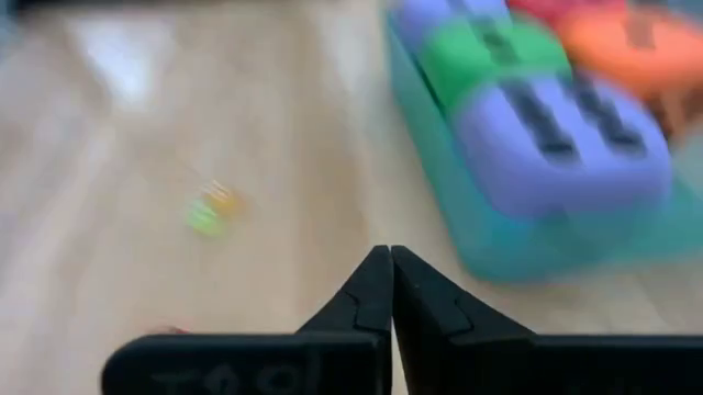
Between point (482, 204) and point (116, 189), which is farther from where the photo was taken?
point (116, 189)

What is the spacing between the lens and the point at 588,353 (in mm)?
35

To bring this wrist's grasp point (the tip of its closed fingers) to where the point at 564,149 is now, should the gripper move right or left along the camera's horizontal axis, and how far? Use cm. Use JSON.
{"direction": "right", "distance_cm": 7.2}

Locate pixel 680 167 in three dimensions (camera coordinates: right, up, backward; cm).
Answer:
(21.7, 2.4, -23.6)

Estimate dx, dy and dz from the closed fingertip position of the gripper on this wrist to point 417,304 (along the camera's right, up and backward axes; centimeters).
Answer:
(0.2, -0.2, 3.7)

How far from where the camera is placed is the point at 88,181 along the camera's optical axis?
0.27 m

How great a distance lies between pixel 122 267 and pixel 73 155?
5.28 inches

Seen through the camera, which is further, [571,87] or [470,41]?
[470,41]

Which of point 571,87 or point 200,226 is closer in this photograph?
point 571,87

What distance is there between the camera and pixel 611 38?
19.7cm

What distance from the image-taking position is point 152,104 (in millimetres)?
324

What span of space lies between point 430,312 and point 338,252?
151 mm

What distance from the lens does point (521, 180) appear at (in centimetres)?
13.9

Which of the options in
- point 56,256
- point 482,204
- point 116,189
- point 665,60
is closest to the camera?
point 482,204

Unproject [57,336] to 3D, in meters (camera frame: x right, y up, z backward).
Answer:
(-0.160, -0.072, -0.191)

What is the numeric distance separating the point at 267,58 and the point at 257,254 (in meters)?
0.23

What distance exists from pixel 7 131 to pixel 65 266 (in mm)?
185

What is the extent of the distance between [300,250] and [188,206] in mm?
89

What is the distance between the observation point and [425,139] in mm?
233

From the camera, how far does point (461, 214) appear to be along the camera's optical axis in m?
0.19

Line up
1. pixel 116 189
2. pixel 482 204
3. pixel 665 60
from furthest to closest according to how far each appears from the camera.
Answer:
pixel 116 189
pixel 665 60
pixel 482 204

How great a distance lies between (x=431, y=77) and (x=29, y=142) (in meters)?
0.33

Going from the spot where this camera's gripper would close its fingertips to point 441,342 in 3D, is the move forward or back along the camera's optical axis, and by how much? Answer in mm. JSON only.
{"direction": "back", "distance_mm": 49}

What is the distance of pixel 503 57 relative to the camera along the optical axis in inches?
7.35

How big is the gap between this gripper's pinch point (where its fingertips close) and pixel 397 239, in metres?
0.11

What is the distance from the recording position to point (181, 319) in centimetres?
19.4

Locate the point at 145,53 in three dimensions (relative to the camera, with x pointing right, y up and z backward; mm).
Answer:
(-229, 163, -388)
